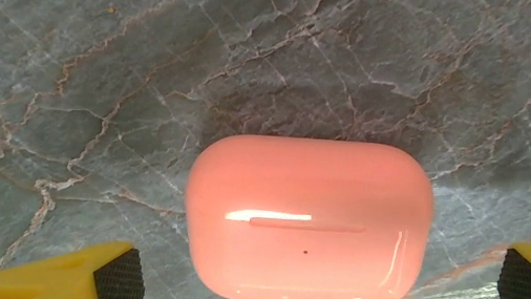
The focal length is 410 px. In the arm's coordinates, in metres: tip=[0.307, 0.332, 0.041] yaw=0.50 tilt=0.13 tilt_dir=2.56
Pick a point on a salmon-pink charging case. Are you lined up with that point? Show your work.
Salmon-pink charging case: at (310, 220)
Where the gripper would land: (321, 256)
Error right in the picture ≈ -0.002 m
Error up in the picture ≈ 0.009 m
Picture right, in the arm's axes = (cos(yaw), sin(yaw)) = (cos(0.50), sin(0.50)) = (0.878, 0.479)
Picture up, in the arm's axes = (-sin(yaw), cos(yaw)) = (-0.479, 0.878)
Move = error right · picture right + error up · picture up = -0.002 · (0.878, 0.479) + 0.009 · (-0.479, 0.878) = (-0.006, 0.007) m
Goal = tip + move = (0.307, 0.332) + (-0.006, 0.007) = (0.301, 0.339) m
Length of the move = √((-0.006)² + 0.007²) = 0.009 m
Lined up (within 0.02 m)? 0.009 < 0.02, so yes
